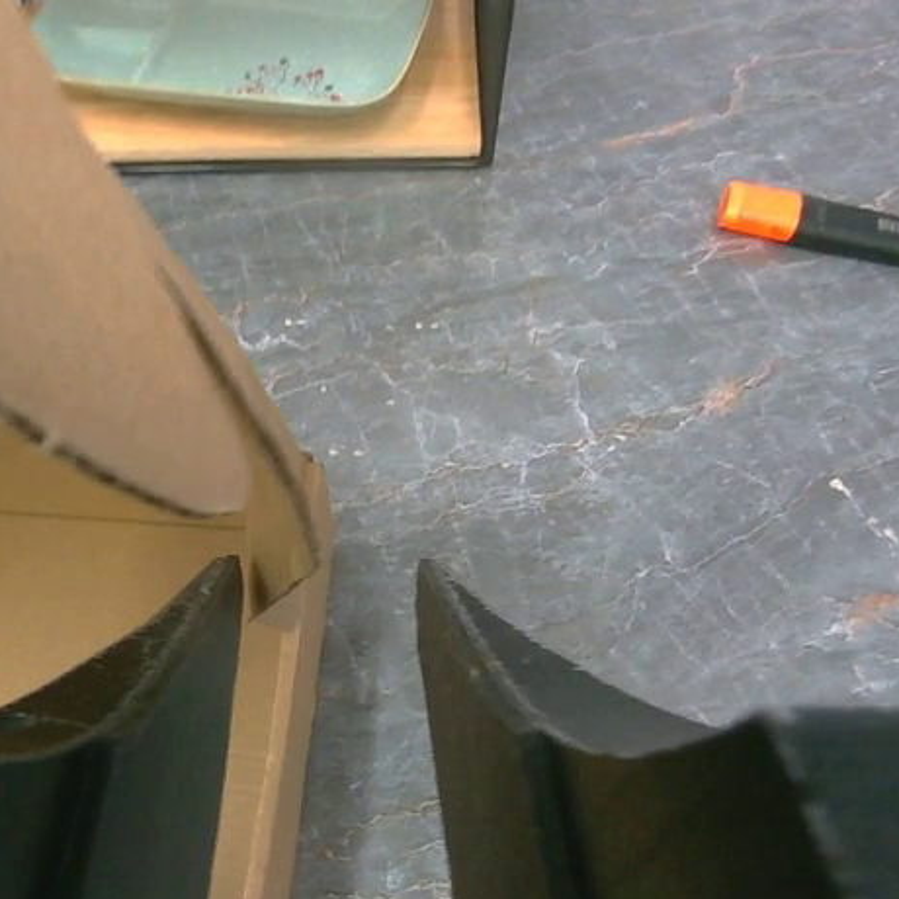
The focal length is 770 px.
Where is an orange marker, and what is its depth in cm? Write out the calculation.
Pixel: (786, 215)
Opposite edges: (837, 252), (848, 206)
Size in pixels = sqrt((848 - 837)^2 + (252 - 206)^2) = 47 px
Actual size ≈ 2.2 cm
Depth = focal length * actual size / size in pixels = 770 * 2.2 / 47 = 36.0 cm
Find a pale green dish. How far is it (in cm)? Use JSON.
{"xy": [235, 53], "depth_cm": 42.5}
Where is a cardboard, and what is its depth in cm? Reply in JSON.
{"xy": [40, 509], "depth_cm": 30.7}
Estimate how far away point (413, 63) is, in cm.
42.3
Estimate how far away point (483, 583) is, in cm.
28.9
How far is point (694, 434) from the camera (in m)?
0.32
